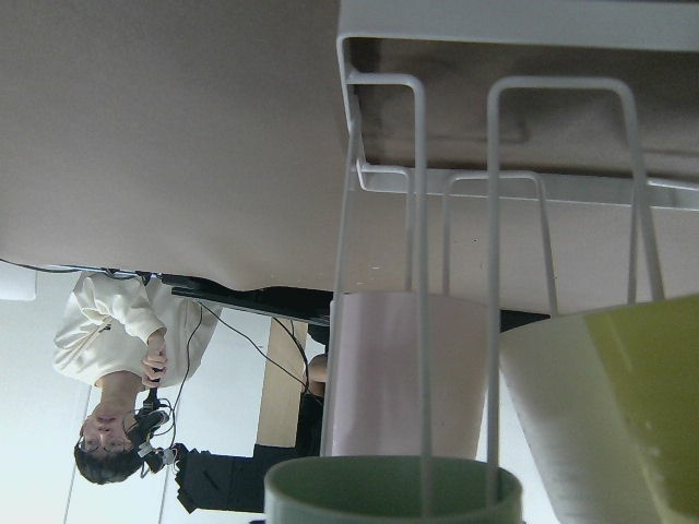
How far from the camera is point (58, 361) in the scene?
1526mm

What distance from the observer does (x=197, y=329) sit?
66.16 inches

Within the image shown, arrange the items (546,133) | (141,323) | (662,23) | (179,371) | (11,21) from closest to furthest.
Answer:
(662,23), (11,21), (546,133), (141,323), (179,371)

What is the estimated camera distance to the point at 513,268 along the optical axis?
1.531ft

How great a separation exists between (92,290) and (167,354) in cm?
28.7

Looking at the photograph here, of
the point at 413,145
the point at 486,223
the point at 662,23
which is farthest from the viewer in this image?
the point at 486,223

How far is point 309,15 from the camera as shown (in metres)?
0.164

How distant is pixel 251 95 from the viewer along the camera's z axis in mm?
214

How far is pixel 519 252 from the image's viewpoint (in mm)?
415

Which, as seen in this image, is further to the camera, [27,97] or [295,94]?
[27,97]

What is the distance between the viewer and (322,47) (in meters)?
0.179

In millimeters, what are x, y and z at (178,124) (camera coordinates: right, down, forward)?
(-84, -68, 248)

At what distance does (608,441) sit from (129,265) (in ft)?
1.980

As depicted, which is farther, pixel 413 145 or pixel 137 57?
pixel 413 145

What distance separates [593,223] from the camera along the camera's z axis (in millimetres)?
327

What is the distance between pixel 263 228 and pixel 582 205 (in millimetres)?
240

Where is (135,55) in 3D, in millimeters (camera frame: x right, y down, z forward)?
(-82, -80, 194)

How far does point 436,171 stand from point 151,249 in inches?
14.70

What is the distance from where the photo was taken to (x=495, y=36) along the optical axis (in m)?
0.144

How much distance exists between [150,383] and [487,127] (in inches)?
55.40

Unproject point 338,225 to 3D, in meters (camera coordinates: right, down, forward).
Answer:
(-0.009, -0.030, 0.389)

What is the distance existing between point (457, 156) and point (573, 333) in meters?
0.109

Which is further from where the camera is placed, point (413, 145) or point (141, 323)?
point (141, 323)
